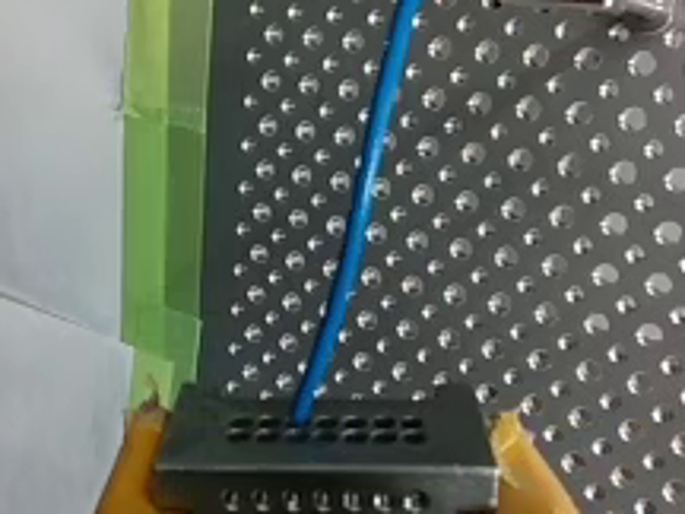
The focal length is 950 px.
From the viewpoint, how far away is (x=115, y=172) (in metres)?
0.490

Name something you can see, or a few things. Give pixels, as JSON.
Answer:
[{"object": "connector", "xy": [328, 442]}]

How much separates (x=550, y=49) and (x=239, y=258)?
0.571ft

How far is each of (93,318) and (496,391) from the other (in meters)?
0.227

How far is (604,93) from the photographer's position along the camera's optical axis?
1.225ft

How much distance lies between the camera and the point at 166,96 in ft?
1.533

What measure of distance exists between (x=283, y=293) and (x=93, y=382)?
5.53 inches

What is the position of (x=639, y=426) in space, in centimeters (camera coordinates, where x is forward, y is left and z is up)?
(38.5, -11.9, -6.8)

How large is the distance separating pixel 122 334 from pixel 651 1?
1.005 feet

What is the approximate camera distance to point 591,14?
0.369m

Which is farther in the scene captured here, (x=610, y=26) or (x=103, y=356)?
(x=103, y=356)

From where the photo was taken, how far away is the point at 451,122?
402 millimetres

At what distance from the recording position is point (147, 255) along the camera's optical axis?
488 millimetres

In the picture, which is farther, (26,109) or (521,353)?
(26,109)

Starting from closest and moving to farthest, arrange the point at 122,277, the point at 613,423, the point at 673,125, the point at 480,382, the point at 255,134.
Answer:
the point at 673,125 → the point at 613,423 → the point at 480,382 → the point at 255,134 → the point at 122,277

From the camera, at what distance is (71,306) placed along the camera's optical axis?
521mm

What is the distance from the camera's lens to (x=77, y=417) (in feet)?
1.754

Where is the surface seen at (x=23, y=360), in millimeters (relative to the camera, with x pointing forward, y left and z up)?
(548, 185, -60)
